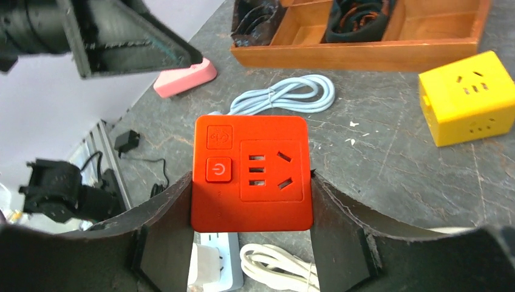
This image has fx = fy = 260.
Which is nearest the camera out of the cube and the white plug? Answer in JSON.
Answer:
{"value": "cube"}
teleop here, will the cube fit between the pads at 0.09 m open? Answer in JSON.
Answer:
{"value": true}
How far are the white plug seen at (203,271) and the cube seen at (249,174) from each other, in m? Round it. Answer in JSON.
Answer:
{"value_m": 0.21}
